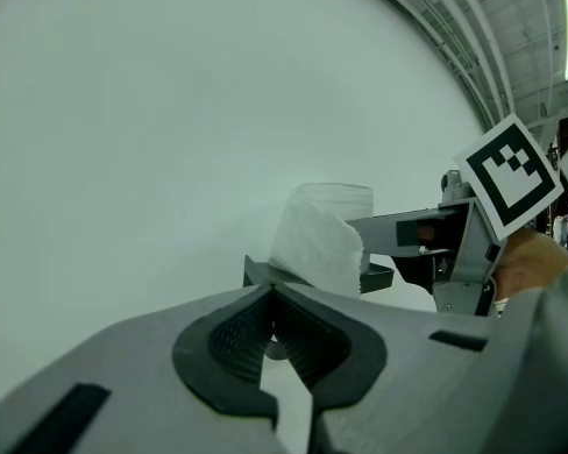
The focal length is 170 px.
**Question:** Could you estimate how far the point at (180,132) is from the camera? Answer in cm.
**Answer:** ~17.2 cm

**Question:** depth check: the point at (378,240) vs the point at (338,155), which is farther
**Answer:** The point at (338,155)

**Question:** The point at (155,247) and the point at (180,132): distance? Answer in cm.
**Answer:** ~14.2 cm

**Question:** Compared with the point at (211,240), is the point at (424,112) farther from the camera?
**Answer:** Yes

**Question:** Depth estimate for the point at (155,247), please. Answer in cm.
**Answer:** ~17.4 cm

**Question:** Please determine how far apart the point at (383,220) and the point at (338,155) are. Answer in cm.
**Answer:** ~17.4 cm

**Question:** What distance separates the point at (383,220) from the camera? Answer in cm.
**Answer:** ~13.7 cm

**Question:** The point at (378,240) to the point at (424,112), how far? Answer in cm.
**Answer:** ~62.5 cm

